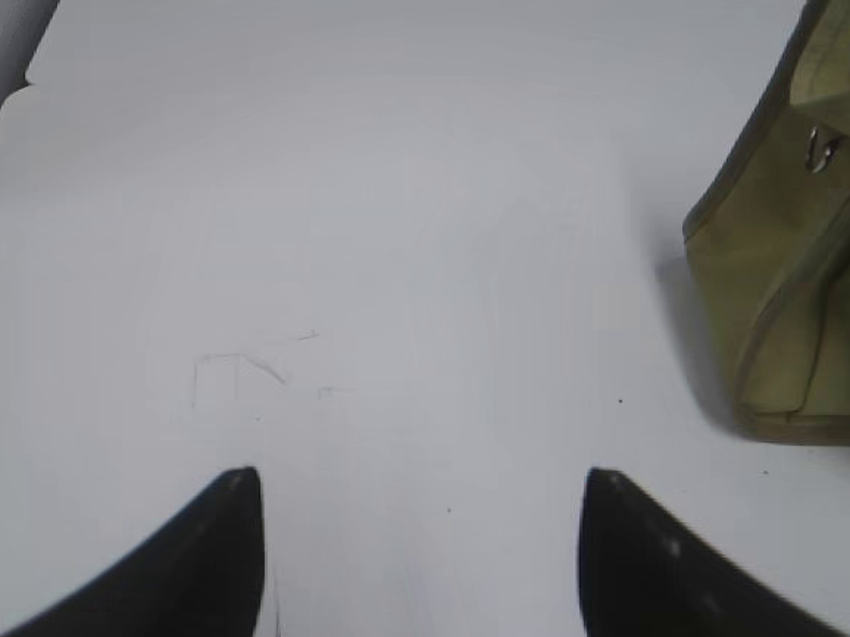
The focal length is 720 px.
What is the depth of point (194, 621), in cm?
8.9
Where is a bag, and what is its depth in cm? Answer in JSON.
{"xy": [778, 243], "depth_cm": 29.5}
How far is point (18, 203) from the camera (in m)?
0.393
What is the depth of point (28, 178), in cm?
40.7
